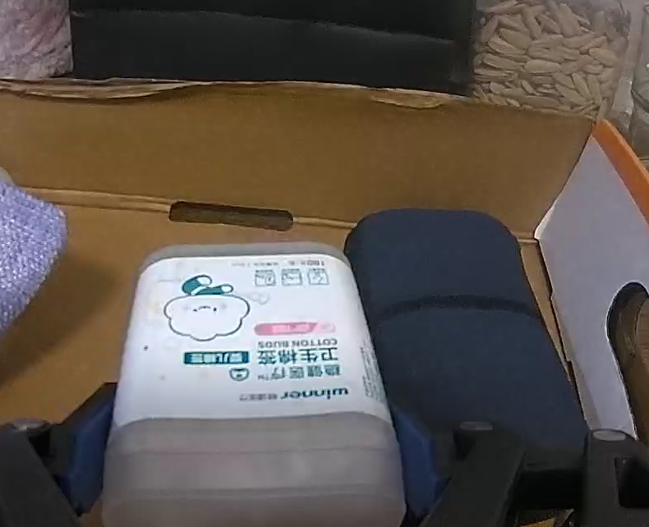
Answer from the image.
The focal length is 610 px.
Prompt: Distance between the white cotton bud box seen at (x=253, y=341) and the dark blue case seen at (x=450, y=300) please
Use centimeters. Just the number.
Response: 9.6

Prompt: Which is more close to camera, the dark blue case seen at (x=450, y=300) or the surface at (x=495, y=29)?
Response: dark blue case seen at (x=450, y=300)

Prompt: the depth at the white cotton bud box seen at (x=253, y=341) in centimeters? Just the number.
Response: 13.0

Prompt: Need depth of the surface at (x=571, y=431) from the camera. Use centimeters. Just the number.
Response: 17.0

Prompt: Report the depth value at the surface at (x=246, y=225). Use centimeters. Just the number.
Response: 28.5

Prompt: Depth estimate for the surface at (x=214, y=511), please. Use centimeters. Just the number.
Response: 10.2

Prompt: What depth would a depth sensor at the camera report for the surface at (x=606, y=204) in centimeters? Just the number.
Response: 22.6

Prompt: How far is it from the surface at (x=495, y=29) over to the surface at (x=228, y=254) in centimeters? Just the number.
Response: 26.4

